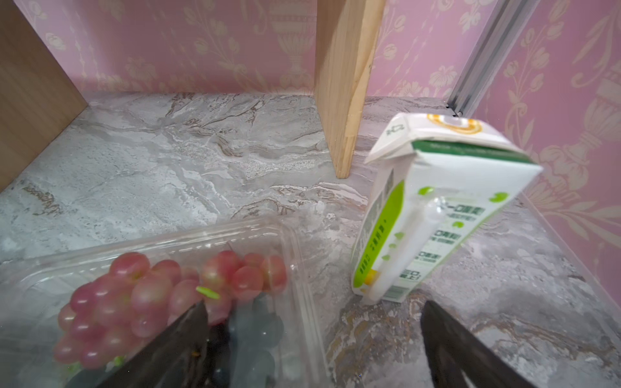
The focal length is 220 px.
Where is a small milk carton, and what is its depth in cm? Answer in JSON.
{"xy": [451, 173], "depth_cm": 7.9}
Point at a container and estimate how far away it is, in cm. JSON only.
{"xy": [298, 353], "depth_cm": 15.6}
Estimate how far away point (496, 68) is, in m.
0.375
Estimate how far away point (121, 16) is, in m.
0.337
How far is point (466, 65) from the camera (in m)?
0.400
